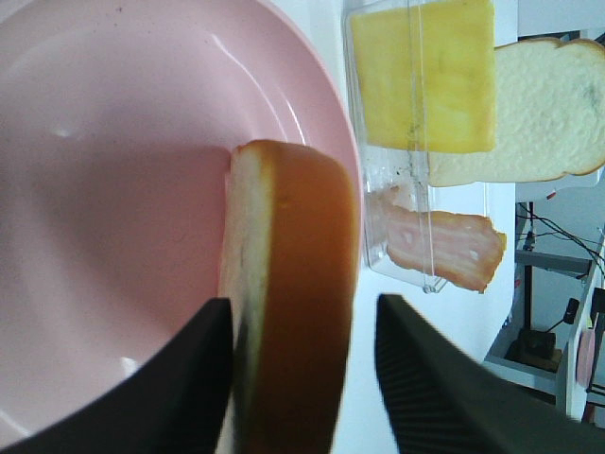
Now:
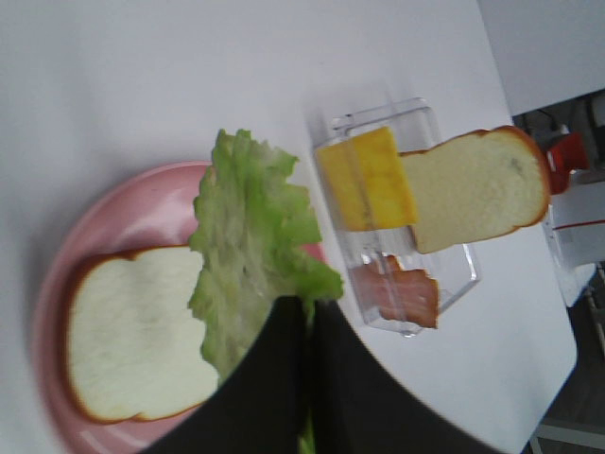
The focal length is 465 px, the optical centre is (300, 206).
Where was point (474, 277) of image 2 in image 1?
hidden
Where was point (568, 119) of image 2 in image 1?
hidden
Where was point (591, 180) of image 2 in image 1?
hidden
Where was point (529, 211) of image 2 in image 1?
[589, 157]
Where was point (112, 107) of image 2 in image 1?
out of view
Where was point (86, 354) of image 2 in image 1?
out of view
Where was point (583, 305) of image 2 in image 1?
hidden
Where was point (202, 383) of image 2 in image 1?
hidden
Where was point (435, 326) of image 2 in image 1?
[482, 291]
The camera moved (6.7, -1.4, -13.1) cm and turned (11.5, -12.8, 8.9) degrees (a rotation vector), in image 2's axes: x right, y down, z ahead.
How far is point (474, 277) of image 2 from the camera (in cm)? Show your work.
Match in image 1: hidden, so can't triangulate
Depth by eye ≈ 48.9 cm
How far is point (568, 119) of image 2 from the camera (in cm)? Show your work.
Match in image 1: hidden, so can't triangulate
Depth by eye ≈ 285.5 cm
